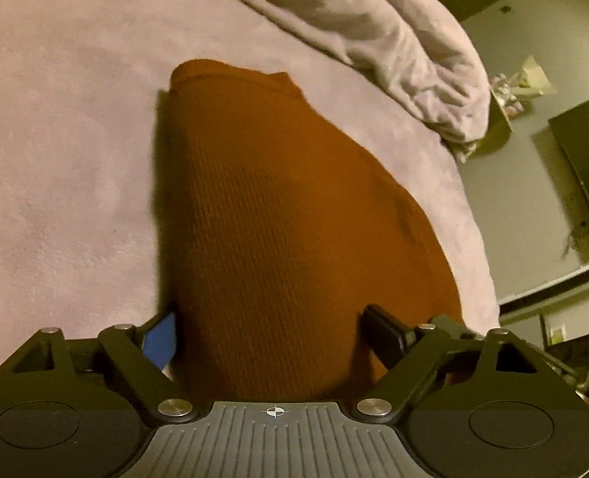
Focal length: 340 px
[request] Please tell me the depth of the spot at [111, 214] as seen from the camera.
[reply] From the viewpoint of this photo, the spot at [111, 214] is 0.14 m away.
[request] Find the distance between the spot at [539, 255] and the camera.
[reply] Along the camera's viewing axis, the spot at [539, 255] is 1.55 m out.
[request] Tell me the distance from the viewpoint to the spot at [535, 142].
[reply] The depth of the spot at [535, 142] is 1.71 m.
[request] How much further from the camera does the spot at [520, 214] appear to be than the spot at [183, 209]?
[reply] The additional distance from the camera to the spot at [520, 214], beyond the spot at [183, 209], is 1.57 m.
[request] How long would a straight line from the spot at [539, 255] to the spot at [479, 22] be?
[reply] The spot at [539, 255] and the spot at [479, 22] are 2.15 m apart.
[request] The spot at [525, 55]: less than 4 m from camera? (yes/no)
[reply] yes
